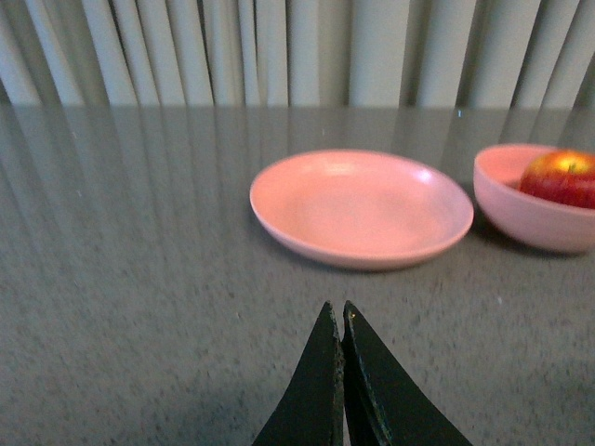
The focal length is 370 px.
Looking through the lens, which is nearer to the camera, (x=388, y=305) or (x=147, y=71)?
(x=388, y=305)

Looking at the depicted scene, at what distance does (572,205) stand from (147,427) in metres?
0.326

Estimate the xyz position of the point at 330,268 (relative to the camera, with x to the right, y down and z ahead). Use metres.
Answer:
(0.025, 0.030, 0.283)

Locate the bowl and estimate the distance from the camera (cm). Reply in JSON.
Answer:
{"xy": [535, 217], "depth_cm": 26.6}

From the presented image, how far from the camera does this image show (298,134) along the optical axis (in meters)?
0.563

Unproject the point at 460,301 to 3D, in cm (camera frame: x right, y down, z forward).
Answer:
(11.2, 5.0, 25.3)

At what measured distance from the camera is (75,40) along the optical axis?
64.5cm

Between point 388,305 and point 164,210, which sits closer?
point 388,305

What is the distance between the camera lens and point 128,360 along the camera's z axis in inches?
8.25

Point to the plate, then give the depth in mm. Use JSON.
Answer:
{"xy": [361, 206], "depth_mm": 359}

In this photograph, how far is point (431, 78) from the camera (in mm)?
685

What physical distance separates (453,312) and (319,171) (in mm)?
214

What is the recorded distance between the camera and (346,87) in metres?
0.721

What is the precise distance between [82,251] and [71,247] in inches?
0.49

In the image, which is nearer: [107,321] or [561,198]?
[107,321]

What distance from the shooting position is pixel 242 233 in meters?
0.323

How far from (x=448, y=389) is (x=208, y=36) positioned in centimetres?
64.5

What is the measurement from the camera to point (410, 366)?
208 mm

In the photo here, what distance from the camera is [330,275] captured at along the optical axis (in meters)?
0.276
